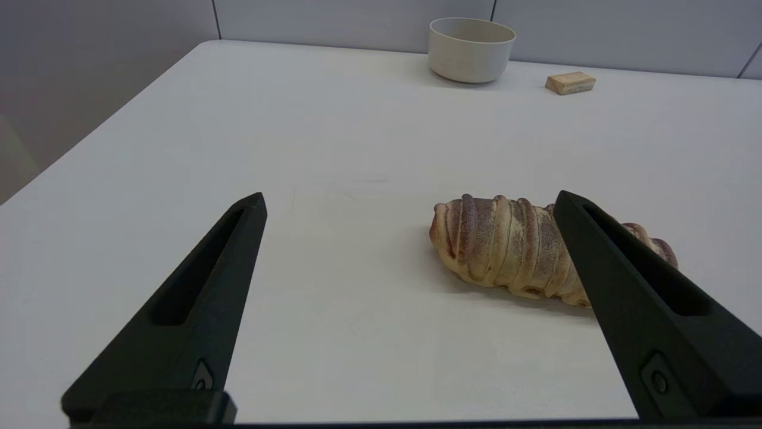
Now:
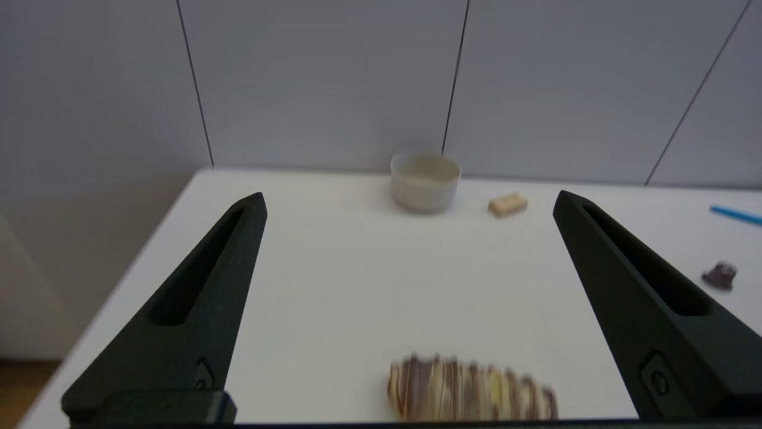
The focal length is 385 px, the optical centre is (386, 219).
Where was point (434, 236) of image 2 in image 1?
[482, 107]
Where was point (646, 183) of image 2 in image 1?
[738, 77]
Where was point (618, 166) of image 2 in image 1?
[709, 48]
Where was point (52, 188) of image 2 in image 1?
[44, 65]
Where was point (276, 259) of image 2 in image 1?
[290, 117]
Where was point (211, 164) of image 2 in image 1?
[218, 37]
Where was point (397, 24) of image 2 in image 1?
out of view
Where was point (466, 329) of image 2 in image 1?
[528, 191]
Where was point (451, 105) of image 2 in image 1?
out of view
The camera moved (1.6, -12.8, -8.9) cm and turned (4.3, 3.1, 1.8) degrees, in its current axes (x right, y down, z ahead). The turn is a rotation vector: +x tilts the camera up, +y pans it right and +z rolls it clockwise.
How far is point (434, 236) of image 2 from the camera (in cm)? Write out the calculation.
In image 1: (482, 107)
Lens distortion: small
Corrected for the turn = (482, 107) rotated by (-4.3, -3.1, -1.8) degrees = (456, 136)
Shift in y = 136 − 236 = -100 px
Pixels from centre = 136 − 219 = -83 px
Depth = (focal length × move down − pixels from centre × move ahead) ÷ shift = (385 × (-12.8) − (-83) × (-8.9)) ÷ (-100) = (-4928 − 738.7) ÷ (-100) = -5666.7 ÷ (-100) = 56.7 cm
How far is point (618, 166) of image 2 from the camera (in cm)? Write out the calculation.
In image 1: (709, 48)
Lens distortion: small
Corrected for the turn = (709, 48) rotated by (-4.3, -3.1, -1.8) degrees = (662, 79)
Shift in y = 79 − 166 = -87 px
Pixels from centre = 79 − 219 = -140 px
Depth = (focal length × move down − pixels from centre × move ahead) ÷ shift = (385 × (-12.8) − (-140) × (-8.9)) ÷ (-87) = (-4928 − 1246) ÷ (-87) = -6174 ÷ (-87) = 71.0 cm
